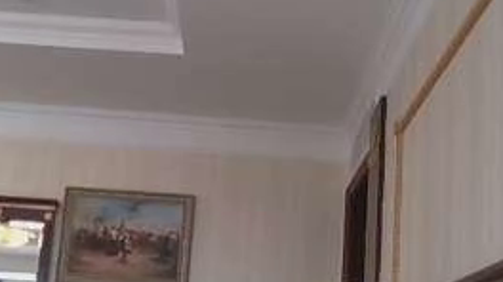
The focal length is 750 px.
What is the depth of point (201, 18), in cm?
340.7
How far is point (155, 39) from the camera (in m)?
3.759
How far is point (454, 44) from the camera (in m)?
2.311
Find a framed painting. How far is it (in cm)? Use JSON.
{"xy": [122, 239], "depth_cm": 453.6}
